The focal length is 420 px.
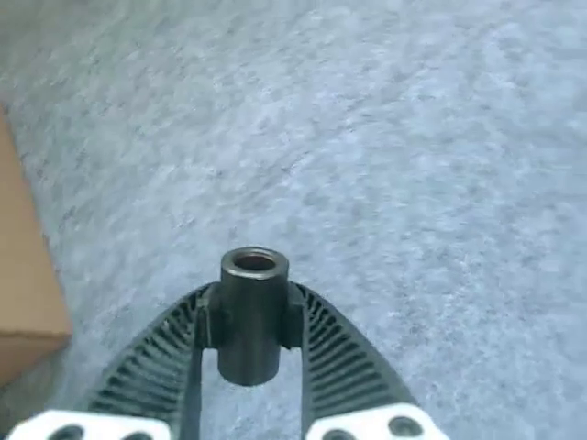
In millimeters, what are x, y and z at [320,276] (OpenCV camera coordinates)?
(15, 27, 181)

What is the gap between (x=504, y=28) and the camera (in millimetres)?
190

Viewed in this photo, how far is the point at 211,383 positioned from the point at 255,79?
0.504 feet

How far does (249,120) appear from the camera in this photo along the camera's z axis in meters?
0.219

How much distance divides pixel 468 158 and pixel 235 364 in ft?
0.420

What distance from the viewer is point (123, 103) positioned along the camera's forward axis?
25.0 cm

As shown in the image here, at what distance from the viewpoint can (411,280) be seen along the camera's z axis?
0.170 m

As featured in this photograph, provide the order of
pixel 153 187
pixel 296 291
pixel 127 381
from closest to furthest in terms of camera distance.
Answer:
pixel 127 381
pixel 296 291
pixel 153 187

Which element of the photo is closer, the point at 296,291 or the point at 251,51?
the point at 296,291

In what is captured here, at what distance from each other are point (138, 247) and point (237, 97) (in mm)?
95

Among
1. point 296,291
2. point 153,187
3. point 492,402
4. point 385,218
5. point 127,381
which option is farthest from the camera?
point 153,187

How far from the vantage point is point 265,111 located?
217 mm

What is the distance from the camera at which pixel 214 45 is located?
24.2 centimetres

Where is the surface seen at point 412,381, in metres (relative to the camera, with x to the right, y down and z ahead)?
(0.047, 0.063, 0.158)

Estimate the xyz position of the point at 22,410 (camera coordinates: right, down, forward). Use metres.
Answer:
(-0.131, 0.097, 0.207)

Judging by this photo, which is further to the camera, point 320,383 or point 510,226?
point 510,226

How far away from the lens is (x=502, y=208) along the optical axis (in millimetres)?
167

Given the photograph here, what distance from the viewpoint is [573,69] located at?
0.175m

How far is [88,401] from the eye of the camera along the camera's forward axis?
0.080 metres

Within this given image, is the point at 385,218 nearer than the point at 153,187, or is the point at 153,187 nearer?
the point at 385,218

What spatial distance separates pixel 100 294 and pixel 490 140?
0.198m

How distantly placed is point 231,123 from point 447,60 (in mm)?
109
